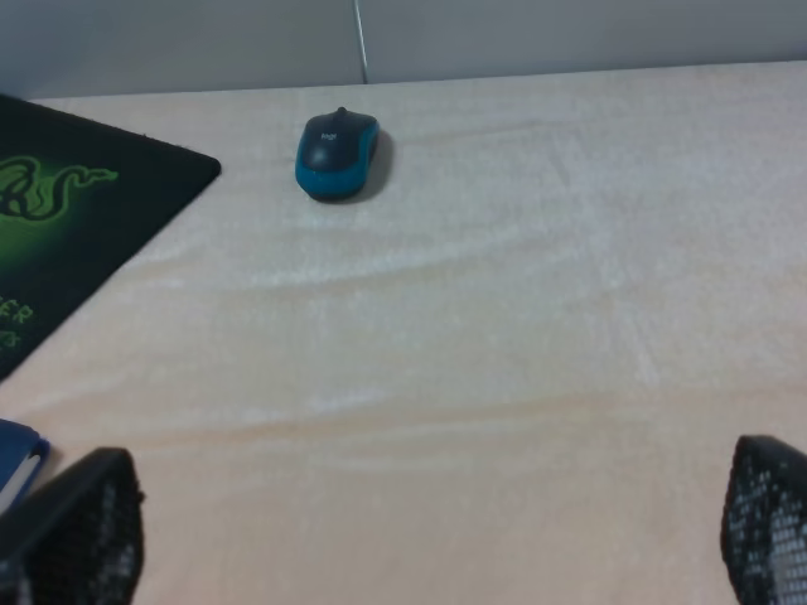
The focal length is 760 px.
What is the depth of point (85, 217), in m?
0.57
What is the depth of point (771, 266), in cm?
48.4
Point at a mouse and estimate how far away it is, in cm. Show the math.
Location: (341, 139)
Edges: (299, 144), (369, 165)
Apparent size = √((369 - 299)² + (165 - 144)²) = 73 px
Real size ≈ 5.4 cm
Distance from the camera = focal length × real size / apparent size = 760 × 5.4 / 73 = 56.2 cm
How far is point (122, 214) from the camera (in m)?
0.57
